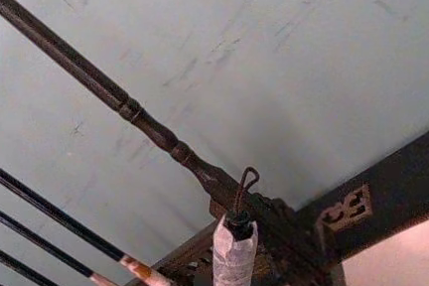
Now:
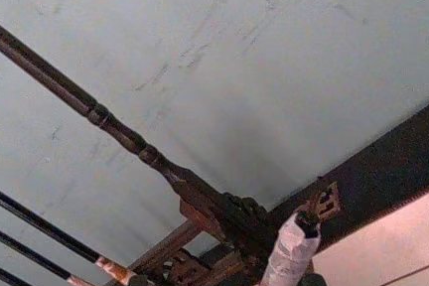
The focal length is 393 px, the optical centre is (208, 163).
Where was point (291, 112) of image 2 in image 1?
[322, 111]
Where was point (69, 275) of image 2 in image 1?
[91, 273]
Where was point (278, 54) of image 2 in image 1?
[312, 50]
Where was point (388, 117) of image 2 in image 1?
[424, 119]
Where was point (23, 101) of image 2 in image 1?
[47, 95]
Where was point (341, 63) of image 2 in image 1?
[377, 61]
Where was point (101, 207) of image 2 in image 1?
[122, 203]
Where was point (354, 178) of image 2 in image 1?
[386, 181]
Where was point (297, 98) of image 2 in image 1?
[329, 97]
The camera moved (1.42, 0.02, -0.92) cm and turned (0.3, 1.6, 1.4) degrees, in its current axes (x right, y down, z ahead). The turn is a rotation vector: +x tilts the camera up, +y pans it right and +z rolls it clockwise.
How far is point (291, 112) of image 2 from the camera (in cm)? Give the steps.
Match in image 1: (322, 111)
Lens distortion: small
Without the rotation = (322, 111) rotated by (-0.3, -1.6, -1.4) degrees = (309, 111)
Disparity in x = 309 - 291 = 18 px
Pixels from centre = 309 - 208 = 101 px
Depth = (focal length · move right - pixels from centre · move ahead) / disparity = (393 · 1.42 - 101 · (-0.92)) / 18 = (558.06 - (-92.92)) / 18 = 650.98 / 18 = 36.2 cm
